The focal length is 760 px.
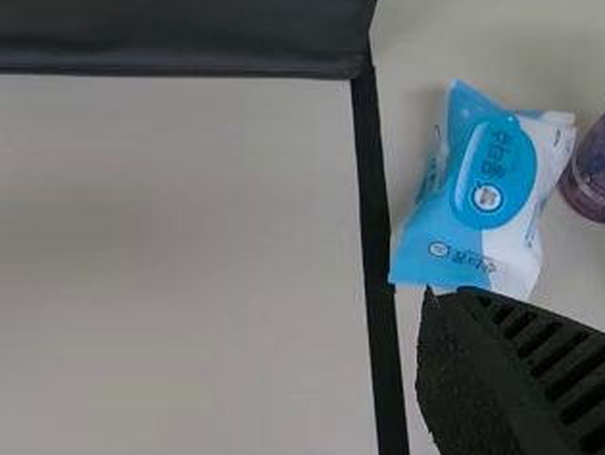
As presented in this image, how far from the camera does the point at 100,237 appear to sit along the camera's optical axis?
1.563 ft

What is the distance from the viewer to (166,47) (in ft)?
1.73

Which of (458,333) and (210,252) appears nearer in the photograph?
(458,333)

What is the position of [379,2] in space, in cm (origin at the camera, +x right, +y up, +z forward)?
(5.7, 17.2, 59.7)

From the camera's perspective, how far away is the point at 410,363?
463 millimetres

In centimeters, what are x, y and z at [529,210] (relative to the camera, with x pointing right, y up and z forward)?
(13.1, 1.0, 45.9)

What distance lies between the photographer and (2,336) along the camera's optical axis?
438 millimetres

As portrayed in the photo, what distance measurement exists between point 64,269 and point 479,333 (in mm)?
400

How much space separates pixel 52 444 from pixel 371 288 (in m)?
0.21

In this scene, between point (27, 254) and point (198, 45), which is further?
point (198, 45)

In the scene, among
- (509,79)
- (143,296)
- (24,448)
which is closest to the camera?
(24,448)

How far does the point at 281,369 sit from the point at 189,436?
68 millimetres

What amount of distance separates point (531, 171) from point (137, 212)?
244mm

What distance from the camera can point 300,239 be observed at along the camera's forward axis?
49.4cm

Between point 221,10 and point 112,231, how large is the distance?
0.530ft

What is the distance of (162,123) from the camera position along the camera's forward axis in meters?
0.52

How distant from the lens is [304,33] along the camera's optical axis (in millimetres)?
526

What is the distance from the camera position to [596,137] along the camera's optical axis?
492 millimetres

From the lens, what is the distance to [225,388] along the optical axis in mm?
441

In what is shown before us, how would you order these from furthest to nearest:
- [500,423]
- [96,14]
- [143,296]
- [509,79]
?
[509,79] → [96,14] → [143,296] → [500,423]

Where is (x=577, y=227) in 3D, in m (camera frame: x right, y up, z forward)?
(0.180, -0.001, 0.523)

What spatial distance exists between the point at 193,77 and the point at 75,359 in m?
0.22

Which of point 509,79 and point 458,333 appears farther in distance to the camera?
point 509,79
